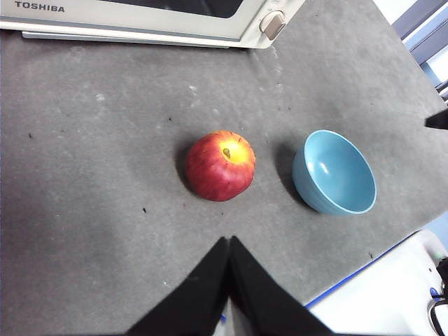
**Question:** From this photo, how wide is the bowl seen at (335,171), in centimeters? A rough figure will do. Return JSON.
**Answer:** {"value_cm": 11}

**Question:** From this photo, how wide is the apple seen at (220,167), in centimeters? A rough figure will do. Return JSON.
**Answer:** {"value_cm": 8}

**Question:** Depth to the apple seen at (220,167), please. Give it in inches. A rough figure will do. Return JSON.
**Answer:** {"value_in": 12}

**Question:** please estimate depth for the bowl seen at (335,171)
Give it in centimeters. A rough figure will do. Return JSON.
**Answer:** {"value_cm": 47}

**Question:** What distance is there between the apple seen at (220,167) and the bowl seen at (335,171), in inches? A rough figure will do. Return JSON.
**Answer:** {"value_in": 9}

